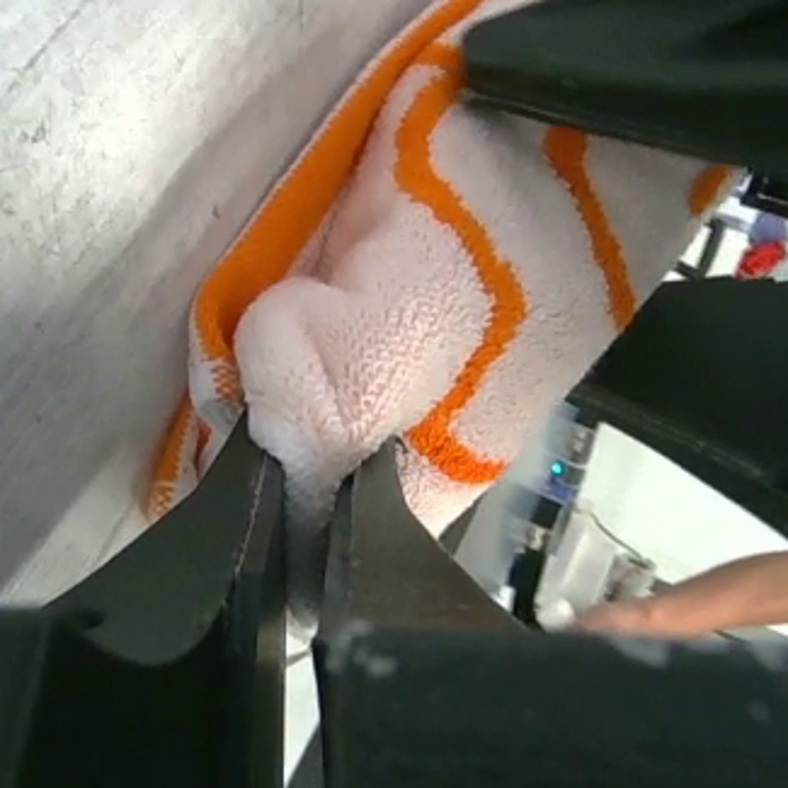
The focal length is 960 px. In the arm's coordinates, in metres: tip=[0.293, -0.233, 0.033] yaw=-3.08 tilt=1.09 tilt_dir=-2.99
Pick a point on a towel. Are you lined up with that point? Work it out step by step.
Towel: at (435, 272)
Spot straight below the gripper: (207, 393)
Error right in the image ≈ 0.022 m
Error up in the image ≈ 0.022 m
Image right, in the arm's axes = (cos(yaw), sin(yaw)) = (cos(-3.08), sin(-3.08)) = (-0.998, -0.062)
Image up, in the arm's axes = (-sin(yaw), cos(yaw)) = (0.062, -0.998)
Move = error right × image right + error up × image up = 0.022 × (-0.998, -0.062) + 0.022 × (0.062, -0.998) = (-0.021, -0.023) m
New position = tip + move = (0.293, -0.233) + (-0.021, -0.023) = (0.272, -0.256) m
Distance to move = √((-0.021)² + (-0.023)²) = 0.031 m
Lined up (within 0.02 m)? 0.031 ≥ 0.02, so no
